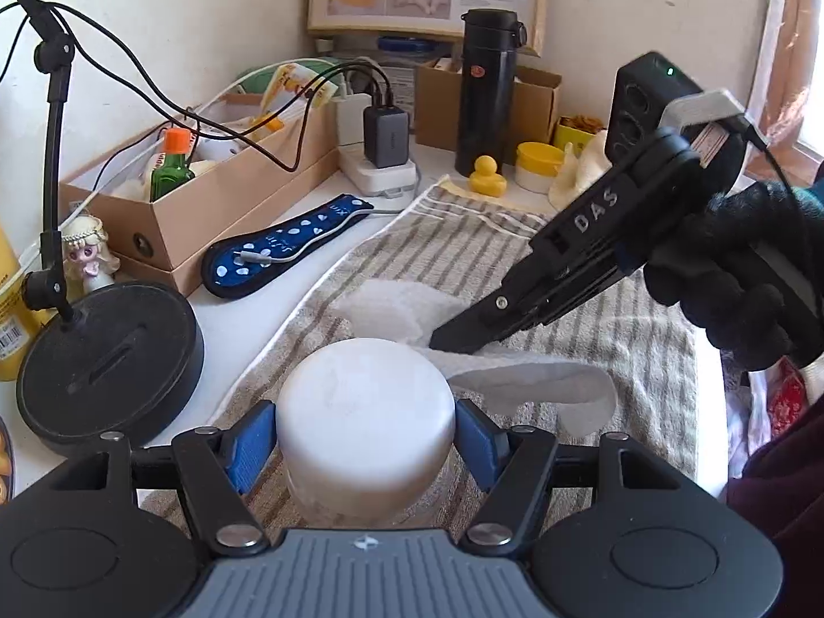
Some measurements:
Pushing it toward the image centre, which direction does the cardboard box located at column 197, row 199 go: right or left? Right
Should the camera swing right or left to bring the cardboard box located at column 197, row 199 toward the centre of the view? Left
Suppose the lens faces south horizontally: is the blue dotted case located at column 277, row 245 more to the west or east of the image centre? East
